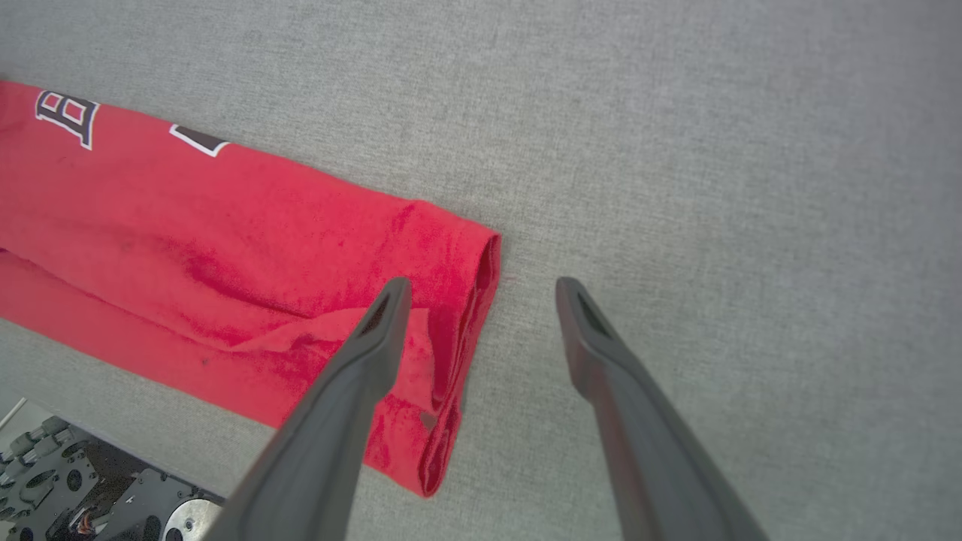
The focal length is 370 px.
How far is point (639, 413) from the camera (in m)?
0.068
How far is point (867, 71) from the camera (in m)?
0.159
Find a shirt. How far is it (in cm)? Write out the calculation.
Location: (226, 240)
Edges: (187, 392), (261, 152)
Apparent size = sqrt((261 - 187)**2 + (392 - 152)**2) = 251 px
Physical size ~ 12.4 cm
Distance from the camera = focal length * physical size / apparent size = 370 * 12.4 / 251 = 18.3 cm
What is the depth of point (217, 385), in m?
0.170
